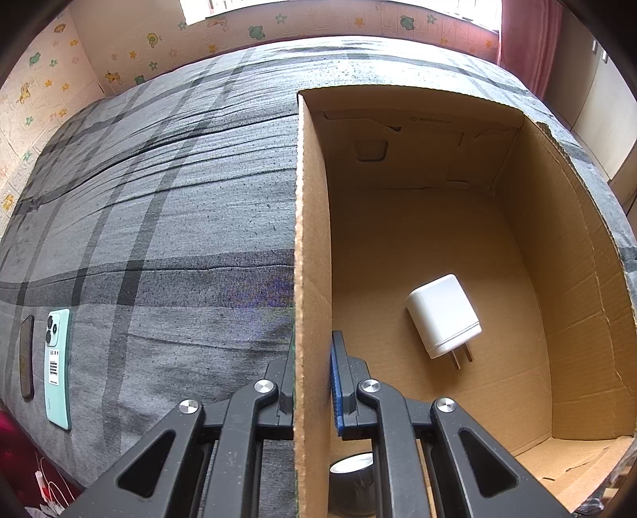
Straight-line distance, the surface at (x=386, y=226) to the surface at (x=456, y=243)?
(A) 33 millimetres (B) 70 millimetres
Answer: B
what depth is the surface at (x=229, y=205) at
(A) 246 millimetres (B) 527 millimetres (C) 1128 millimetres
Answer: A
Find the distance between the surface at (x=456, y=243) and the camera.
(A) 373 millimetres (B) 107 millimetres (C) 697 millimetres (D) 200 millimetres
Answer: D
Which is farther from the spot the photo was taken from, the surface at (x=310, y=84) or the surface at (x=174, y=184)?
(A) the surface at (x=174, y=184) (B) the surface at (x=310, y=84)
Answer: B
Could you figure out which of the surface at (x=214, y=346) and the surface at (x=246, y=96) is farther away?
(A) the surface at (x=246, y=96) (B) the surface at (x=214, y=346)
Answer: A
